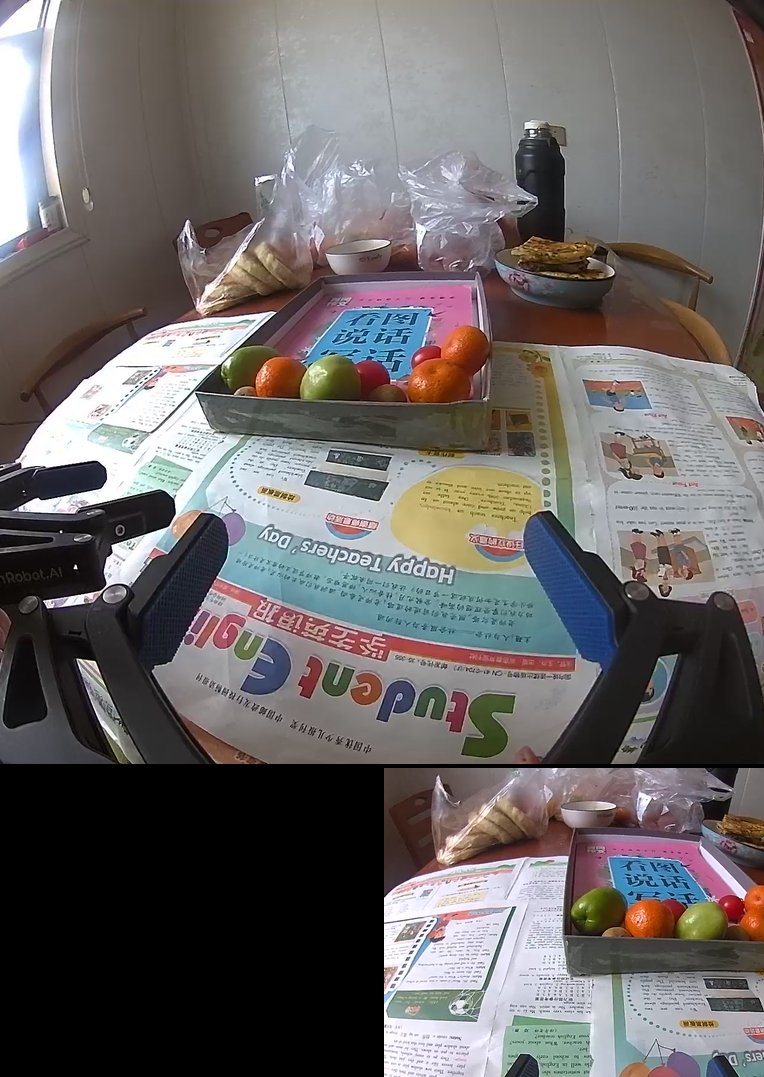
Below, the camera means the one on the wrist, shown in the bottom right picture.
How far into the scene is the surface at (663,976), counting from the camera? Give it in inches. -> 8.4 inches, roughly.
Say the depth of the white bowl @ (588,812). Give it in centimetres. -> It's about 49.3 centimetres away.
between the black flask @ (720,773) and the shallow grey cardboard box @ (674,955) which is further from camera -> The black flask lies farther out.
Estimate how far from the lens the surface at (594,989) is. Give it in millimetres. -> Roughly 204 millimetres from the viewpoint.
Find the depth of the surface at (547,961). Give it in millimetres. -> I'd estimate 235 millimetres.
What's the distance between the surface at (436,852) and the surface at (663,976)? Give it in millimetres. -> Around 482 millimetres, point to point.
